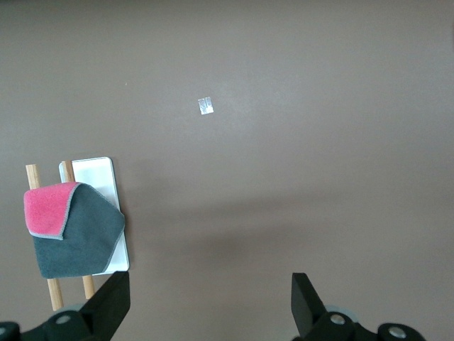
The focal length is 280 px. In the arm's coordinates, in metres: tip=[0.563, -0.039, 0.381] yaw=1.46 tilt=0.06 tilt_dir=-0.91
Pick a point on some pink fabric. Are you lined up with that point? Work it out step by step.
Pink fabric: at (46, 204)
Where the gripper would land: (232, 179)
Error right in the image ~ -0.285 m
Error up in the image ~ -0.013 m
Image right, in the arm's axes = (cos(yaw), sin(yaw)) = (cos(1.46), sin(1.46)) = (0.111, 0.994)
Image up, in the arm's axes = (-sin(yaw), cos(yaw)) = (-0.994, 0.111)
Move = error right * image right + error up * image up = -0.285 * (0.111, 0.994) + (-0.013) * (-0.994, 0.111) = (-0.019, -0.285) m
New position = tip + move = (0.563, -0.039) + (-0.019, -0.285) = (0.544, -0.324) m
Distance to move = sqrt((-0.019)**2 + (-0.285)**2) = 0.286 m
Lined up (within 0.02 m)? 0.286 >= 0.02, so no
